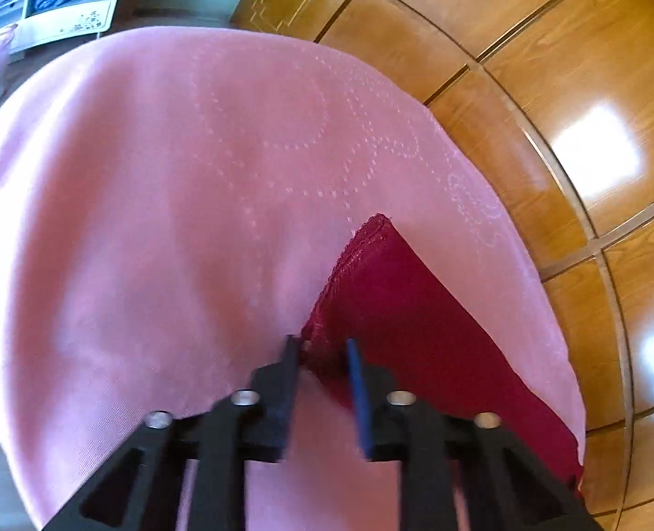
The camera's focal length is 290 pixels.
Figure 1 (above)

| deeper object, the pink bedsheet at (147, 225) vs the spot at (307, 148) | the spot at (307, 148) |
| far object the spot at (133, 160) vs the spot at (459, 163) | the spot at (459, 163) |
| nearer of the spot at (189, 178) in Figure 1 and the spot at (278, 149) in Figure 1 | the spot at (189, 178) in Figure 1 |
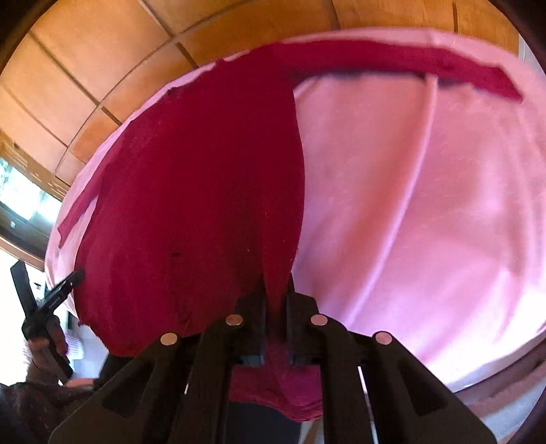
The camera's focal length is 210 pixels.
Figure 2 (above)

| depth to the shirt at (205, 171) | 21 cm |
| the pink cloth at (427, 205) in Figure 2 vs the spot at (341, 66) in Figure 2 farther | the spot at (341, 66) in Figure 2 |
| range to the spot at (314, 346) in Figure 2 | 7 cm |
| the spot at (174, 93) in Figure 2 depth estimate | 35 cm |
